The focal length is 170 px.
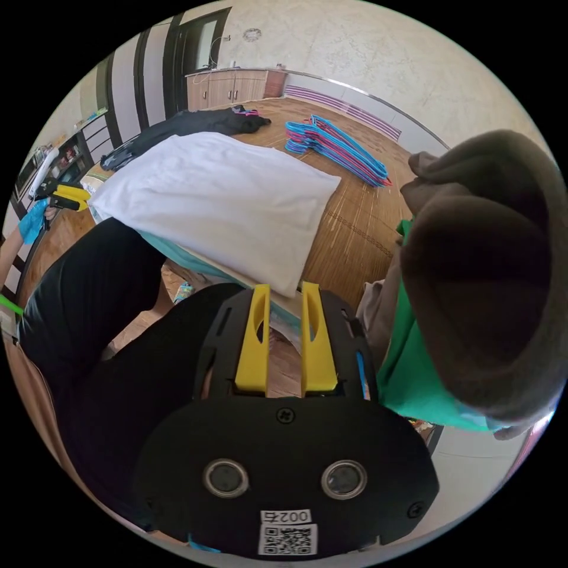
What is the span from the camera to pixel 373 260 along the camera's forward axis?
0.968 ft

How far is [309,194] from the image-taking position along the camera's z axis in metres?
0.305

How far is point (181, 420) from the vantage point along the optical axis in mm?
39

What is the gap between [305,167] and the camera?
357mm

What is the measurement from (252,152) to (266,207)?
227 millimetres

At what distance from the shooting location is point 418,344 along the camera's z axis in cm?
7.9

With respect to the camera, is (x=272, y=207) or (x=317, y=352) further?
(x=272, y=207)

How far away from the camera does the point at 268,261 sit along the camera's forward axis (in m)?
0.224

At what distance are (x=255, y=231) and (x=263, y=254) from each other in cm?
4.3

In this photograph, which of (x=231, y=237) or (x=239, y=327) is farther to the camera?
(x=231, y=237)

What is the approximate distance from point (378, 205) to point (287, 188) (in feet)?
0.892

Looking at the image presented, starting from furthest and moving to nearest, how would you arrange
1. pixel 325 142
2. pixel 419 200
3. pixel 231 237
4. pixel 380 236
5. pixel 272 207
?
1. pixel 325 142
2. pixel 380 236
3. pixel 272 207
4. pixel 231 237
5. pixel 419 200

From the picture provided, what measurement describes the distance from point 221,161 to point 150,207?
0.192 meters

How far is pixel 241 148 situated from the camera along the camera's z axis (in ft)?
1.117

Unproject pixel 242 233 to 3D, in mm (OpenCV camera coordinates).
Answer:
(-63, -80, 231)

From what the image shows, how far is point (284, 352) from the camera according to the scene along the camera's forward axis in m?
0.731

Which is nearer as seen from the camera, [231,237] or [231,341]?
[231,341]

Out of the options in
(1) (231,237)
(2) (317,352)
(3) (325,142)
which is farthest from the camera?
(3) (325,142)

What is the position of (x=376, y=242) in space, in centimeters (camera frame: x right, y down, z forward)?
(19.2, -9.5, 31.6)

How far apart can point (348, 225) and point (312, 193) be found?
0.327 ft

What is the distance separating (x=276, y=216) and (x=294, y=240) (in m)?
0.054

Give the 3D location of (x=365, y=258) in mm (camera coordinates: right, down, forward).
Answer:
(151, -56, 292)

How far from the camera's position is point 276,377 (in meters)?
0.687
